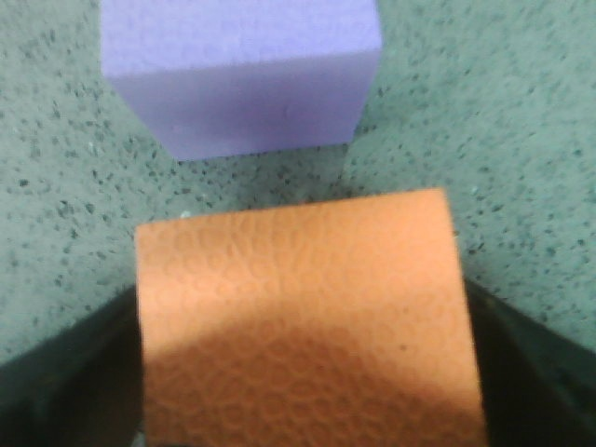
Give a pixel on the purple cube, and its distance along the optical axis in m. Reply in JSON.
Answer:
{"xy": [243, 74], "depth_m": 0.103}

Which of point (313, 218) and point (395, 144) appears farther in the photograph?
point (395, 144)

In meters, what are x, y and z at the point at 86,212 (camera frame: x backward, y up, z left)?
(-0.151, -0.003, 0.070)

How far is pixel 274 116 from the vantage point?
0.13 meters

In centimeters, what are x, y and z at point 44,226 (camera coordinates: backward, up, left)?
(-15.0, -0.8, 8.3)

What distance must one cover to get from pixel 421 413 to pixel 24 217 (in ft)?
0.45

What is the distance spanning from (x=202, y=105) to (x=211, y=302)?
55 mm

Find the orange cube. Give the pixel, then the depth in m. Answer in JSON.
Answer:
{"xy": [298, 317], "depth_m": 0.080}

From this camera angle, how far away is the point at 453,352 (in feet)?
0.26

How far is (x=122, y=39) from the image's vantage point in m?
0.10

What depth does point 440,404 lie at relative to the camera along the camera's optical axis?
7.7cm

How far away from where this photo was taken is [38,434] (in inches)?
2.55

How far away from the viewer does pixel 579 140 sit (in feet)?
0.51

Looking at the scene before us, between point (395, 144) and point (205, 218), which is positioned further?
point (395, 144)

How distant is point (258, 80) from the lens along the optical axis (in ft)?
0.35

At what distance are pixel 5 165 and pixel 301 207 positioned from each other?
4.76 inches

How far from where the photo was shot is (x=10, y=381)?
0.07 m

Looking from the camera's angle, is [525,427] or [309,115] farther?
[309,115]

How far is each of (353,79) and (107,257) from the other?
96mm
